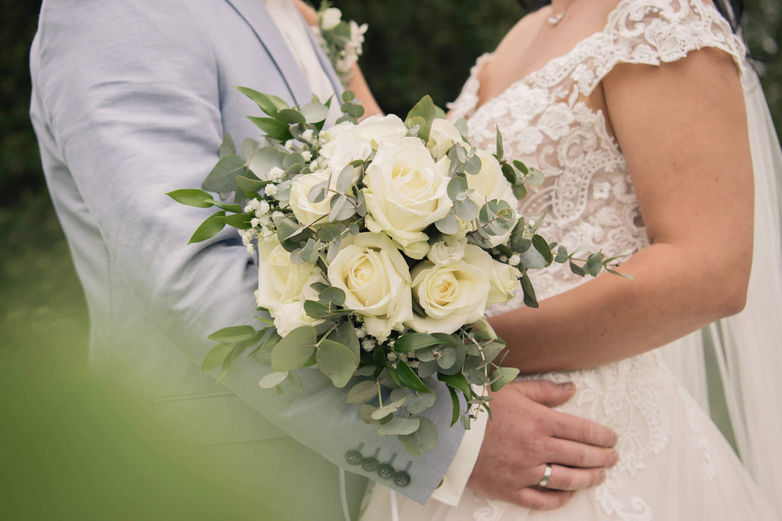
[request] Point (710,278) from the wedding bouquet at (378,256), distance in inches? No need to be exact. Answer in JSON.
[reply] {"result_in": 16}
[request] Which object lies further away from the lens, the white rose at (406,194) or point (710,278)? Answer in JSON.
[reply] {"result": "point (710,278)"}
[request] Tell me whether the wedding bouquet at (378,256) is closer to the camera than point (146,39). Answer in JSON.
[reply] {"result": true}
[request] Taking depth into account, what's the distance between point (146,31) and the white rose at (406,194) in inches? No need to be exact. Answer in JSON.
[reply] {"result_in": 13}
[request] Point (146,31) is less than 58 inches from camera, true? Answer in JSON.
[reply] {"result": true}
